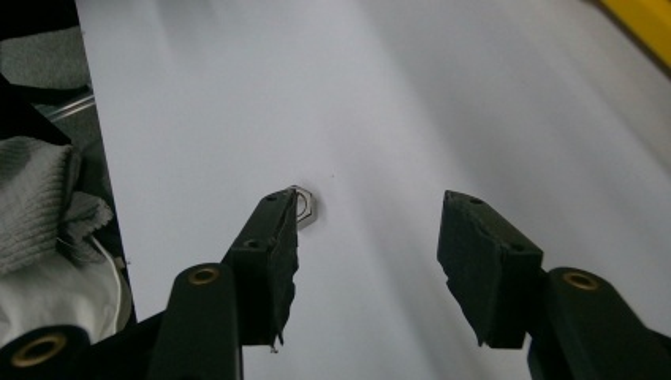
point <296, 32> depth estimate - 0.24 m
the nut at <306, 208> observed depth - 0.19 m
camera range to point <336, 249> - 0.18 m
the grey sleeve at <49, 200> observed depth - 0.28 m
